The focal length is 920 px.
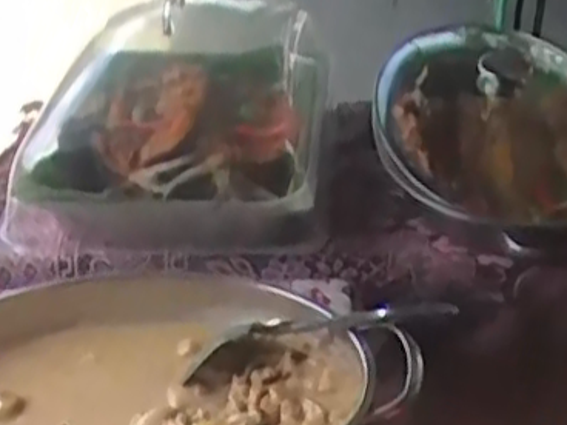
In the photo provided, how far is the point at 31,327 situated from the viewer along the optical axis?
2.346 ft

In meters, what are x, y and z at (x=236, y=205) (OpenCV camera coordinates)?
(-0.038, -0.006, 0.748)

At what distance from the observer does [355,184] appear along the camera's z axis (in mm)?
821

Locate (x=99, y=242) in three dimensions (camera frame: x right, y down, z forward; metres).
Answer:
(-0.158, 0.026, 0.789)

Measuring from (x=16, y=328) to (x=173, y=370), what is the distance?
5.55 inches

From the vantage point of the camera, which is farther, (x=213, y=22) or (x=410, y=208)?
(x=213, y=22)

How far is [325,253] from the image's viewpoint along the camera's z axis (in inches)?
30.66

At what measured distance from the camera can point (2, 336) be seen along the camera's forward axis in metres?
0.721

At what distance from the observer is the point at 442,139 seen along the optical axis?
89.1cm

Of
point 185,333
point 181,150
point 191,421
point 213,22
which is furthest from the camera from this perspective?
point 213,22

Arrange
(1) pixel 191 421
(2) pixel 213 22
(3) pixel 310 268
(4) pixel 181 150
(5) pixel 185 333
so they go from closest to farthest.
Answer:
(1) pixel 191 421 → (5) pixel 185 333 → (3) pixel 310 268 → (4) pixel 181 150 → (2) pixel 213 22

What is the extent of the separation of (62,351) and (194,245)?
0.139m

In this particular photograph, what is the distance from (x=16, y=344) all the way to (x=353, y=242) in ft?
1.033

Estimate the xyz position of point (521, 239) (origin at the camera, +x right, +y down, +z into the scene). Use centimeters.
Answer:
(18.9, 2.1, 73.8)

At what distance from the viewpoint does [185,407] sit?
0.636m

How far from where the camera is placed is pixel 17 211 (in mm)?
760

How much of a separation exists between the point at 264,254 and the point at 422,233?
14.5 centimetres

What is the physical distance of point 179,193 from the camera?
2.495 feet

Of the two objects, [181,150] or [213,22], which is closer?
[181,150]

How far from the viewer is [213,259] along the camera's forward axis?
0.776m

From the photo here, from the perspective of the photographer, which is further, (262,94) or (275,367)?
(262,94)

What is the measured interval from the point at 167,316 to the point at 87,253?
0.118 meters

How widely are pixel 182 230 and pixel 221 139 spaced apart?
0.127m
